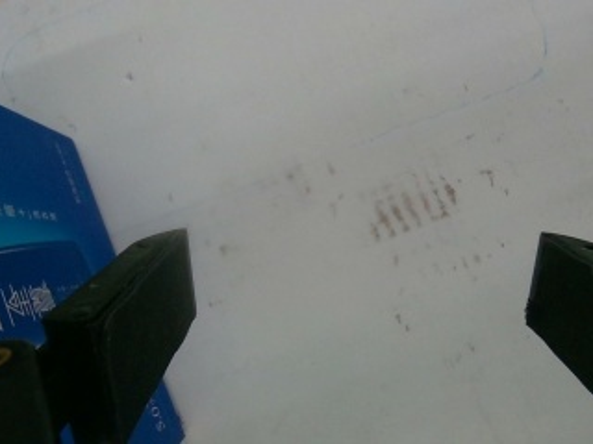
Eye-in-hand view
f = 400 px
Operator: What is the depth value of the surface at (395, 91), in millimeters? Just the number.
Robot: 313
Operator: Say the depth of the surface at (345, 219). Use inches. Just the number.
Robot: 12.2
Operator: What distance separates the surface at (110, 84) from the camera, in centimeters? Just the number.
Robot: 32.5
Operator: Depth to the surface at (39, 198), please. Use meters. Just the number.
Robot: 0.250
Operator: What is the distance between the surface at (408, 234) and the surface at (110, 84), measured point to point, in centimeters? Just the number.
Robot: 26.3
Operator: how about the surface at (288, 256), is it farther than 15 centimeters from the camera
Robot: Yep
